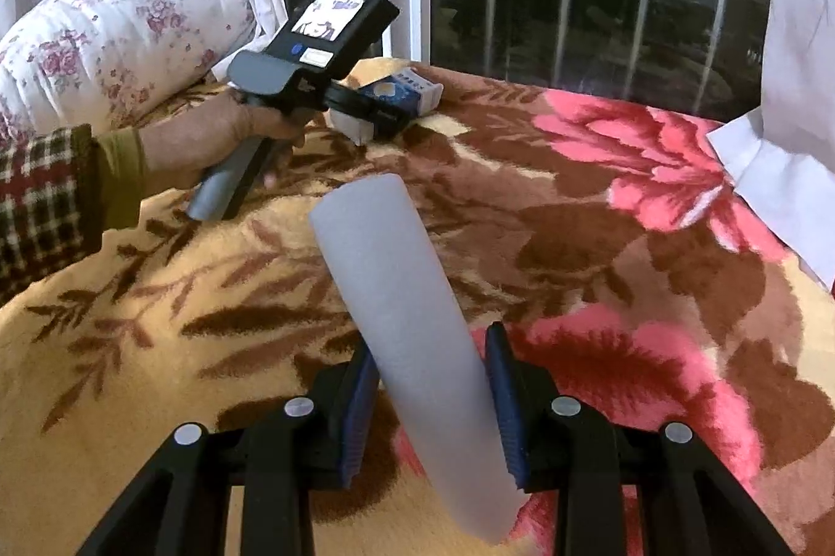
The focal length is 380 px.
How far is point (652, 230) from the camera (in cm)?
26.6
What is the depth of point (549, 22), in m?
0.460
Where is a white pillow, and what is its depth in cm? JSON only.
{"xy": [145, 21], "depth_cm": 34.4}
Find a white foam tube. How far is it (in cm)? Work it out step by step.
Pixel: (381, 257)
Edges: (383, 380), (471, 340)
Span in pixels = √((471 − 383)² + (380 − 340)²) = 97 px
Physical span ≈ 2.9 cm
Distance from the camera = focal length × physical span / span in pixels = 380 × 2.9 / 97 = 11.4 cm
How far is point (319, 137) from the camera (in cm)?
37.6
